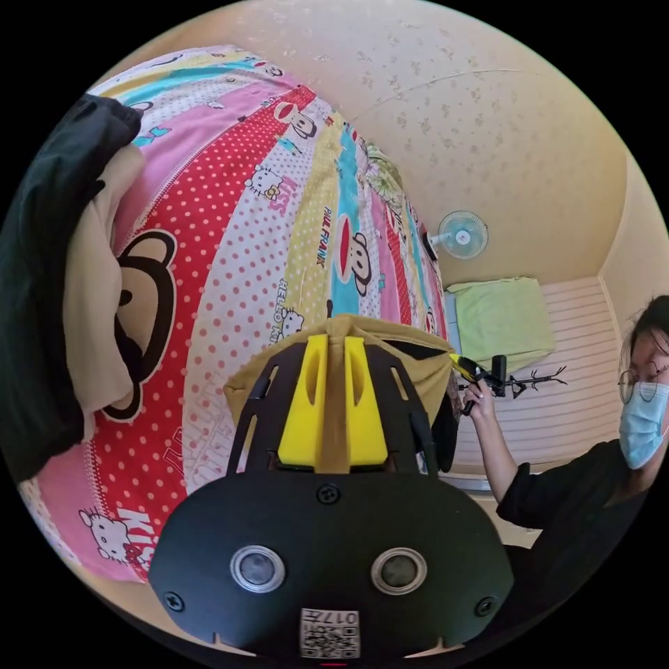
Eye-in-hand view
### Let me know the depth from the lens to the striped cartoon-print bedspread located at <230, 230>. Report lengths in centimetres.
Its depth is about 24.2 centimetres.

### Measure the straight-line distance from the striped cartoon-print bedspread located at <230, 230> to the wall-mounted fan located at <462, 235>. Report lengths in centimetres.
I'd say 153.8 centimetres.

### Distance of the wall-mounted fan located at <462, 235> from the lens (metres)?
Somewhere near 1.146 metres.

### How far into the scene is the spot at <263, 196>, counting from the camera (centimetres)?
The camera is 29.0 centimetres from the spot at <263, 196>.

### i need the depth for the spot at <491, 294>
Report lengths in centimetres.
Looks like 186.7 centimetres.

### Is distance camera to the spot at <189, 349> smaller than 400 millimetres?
yes

